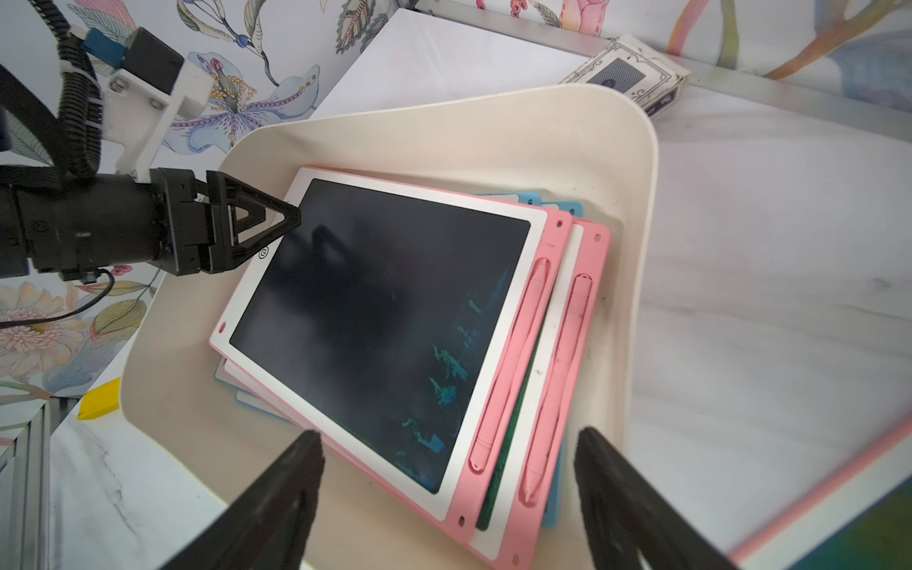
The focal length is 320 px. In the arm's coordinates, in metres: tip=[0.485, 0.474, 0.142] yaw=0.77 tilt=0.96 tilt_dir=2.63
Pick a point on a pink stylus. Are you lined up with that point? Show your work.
Pink stylus: at (543, 438)
Going straight down, the gripper lands at: (514, 446)
Error right in the image ≈ 0.016 m
Error up in the image ≈ 0.004 m
Image right, in the arm's axes = (cos(yaw), sin(yaw)) = (cos(0.77), sin(0.77)) = (0.718, 0.696)
Image up, in the arm's axes = (-sin(yaw), cos(yaw)) = (-0.696, 0.718)
Move = error right * image right + error up * image up = 0.016 * (0.718, 0.696) + 0.004 * (-0.696, 0.718) = (0.009, 0.014) m
Goal = tip + move = (0.485, 0.474) + (0.009, 0.014) = (0.494, 0.488) m
Distance to move = sqrt(0.009^2 + 0.014^2) = 0.017 m
Lined up (within 0.02 m)? 0.017 < 0.02, so yes
